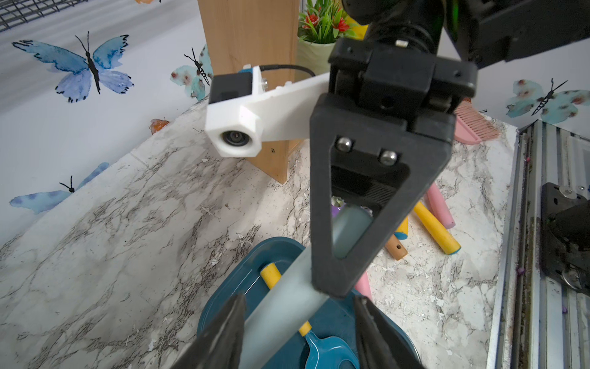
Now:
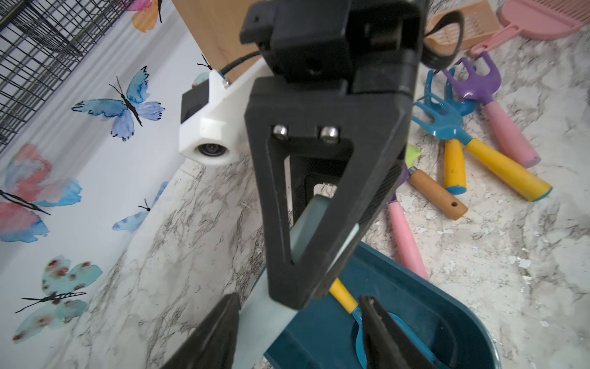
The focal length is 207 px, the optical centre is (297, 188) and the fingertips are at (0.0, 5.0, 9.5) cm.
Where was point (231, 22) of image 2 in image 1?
[255, 39]
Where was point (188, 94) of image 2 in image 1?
[223, 79]
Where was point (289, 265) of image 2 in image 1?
[334, 258]
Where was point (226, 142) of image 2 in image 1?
[256, 136]
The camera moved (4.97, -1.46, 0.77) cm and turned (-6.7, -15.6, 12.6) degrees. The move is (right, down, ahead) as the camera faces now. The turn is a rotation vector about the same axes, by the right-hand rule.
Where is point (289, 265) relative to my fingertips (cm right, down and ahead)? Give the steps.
In image 1: (334, 258)
Lens distortion: small
With the camera's turn undone = (334, 258) rotated by (6.7, 15.6, -12.6) degrees = (408, 221)
Disparity in x = 408 - 289 = 119 px
Pixels from centre = 408 - 297 = 111 px
Depth = (focal length * move right - pixels from centre * move ahead) / disparity = (207 * 4.97 - 111 * 0.77) / 119 = (1028.79 - 85.47) / 119 = 943.32 / 119 = 7.9 cm
Right of the camera = (x - centre x) * depth / focal length = (289 - 297) * 7.9 / 207 = -0.3 cm
Down from the camera = (y - centre y) * depth / focal length = (265 - 188) * 7.9 / 207 = 2.9 cm
From the fingertips = (right, down, depth) - fingertips = (-0.3, 2.9, 7.9) - (0.0, 5.0, 9.5) = (-0.3, -2.1, -1.6) cm
If I closed now, would that point be between the fingertips? no
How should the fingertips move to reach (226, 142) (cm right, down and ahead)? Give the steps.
In image 1: (256, 136)
Lens distortion: small
With the camera's turn undone = (256, 136) rotated by (6.7, 15.6, -12.6) degrees = (299, 115)
Disparity in x = 299 - 226 = 73 px
Pixels from centre = 299 - 297 = 2 px
Depth = (focal length * move right - pixels from centre * move ahead) / disparity = (207 * 4.97 - 2 * 0.77) / 73 = (1028.79 - 1.54) / 73 = 1027.25 / 73 = 14.1 cm
Right of the camera: about -4.8 cm
Down from the camera: about -2.9 cm
From the fingertips = (right, down, depth) - fingertips = (-4.8, -2.9, 14.1) - (0.0, 5.0, 9.5) = (-4.8, -7.9, 4.6) cm
If I closed now, would that point be between the fingertips? no
